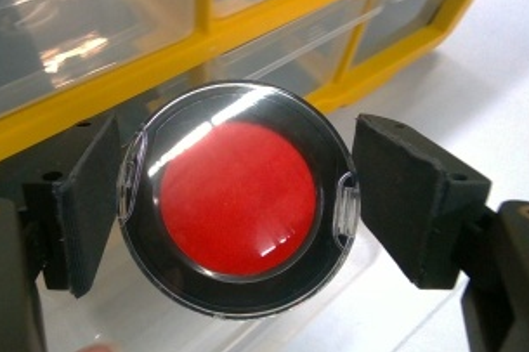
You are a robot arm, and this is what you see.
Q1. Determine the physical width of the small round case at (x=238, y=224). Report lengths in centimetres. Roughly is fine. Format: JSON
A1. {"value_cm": 6}

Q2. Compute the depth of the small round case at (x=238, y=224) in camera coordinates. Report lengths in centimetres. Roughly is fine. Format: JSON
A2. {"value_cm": 9}

